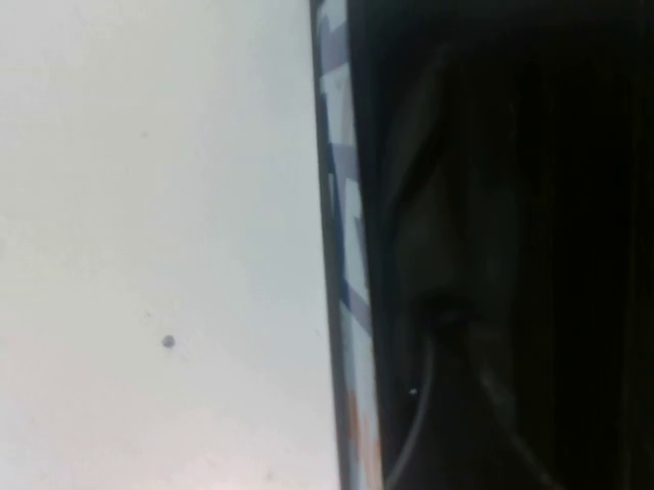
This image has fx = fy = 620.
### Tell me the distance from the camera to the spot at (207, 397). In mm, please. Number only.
168

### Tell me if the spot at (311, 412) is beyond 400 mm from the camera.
No

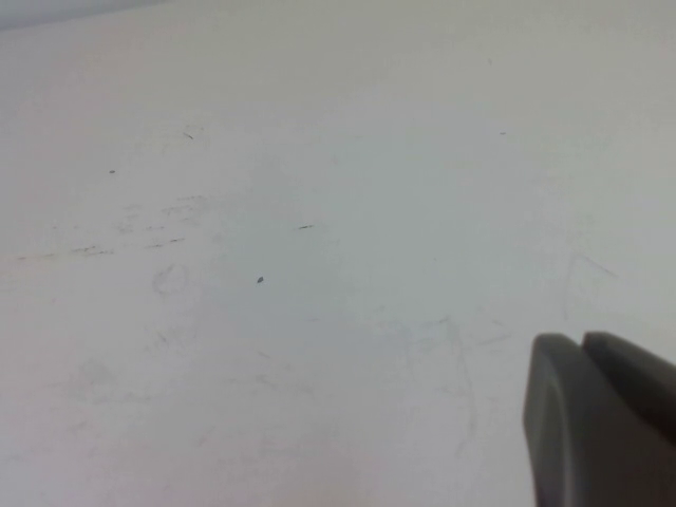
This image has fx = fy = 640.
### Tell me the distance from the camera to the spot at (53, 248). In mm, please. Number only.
383

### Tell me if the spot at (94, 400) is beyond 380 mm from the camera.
No

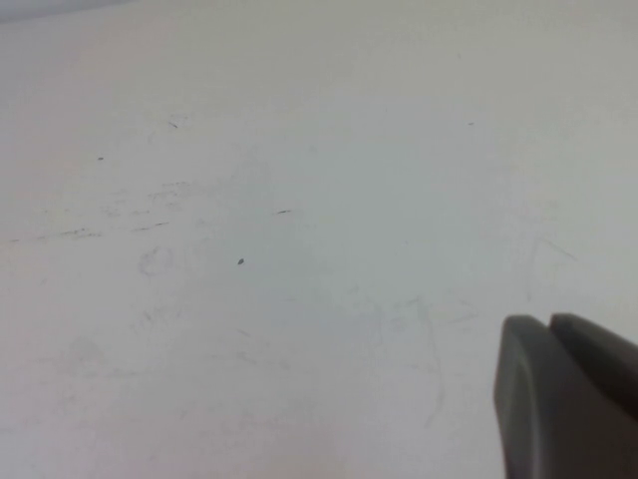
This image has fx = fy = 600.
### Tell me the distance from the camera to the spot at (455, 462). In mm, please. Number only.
243

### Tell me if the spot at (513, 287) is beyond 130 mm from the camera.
Yes

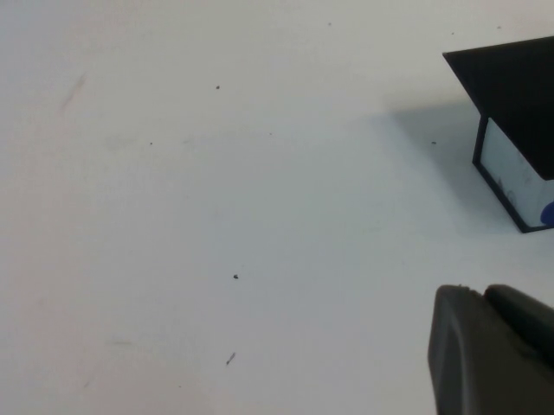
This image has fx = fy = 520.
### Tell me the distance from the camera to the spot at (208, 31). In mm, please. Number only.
579

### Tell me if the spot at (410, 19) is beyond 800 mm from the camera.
No

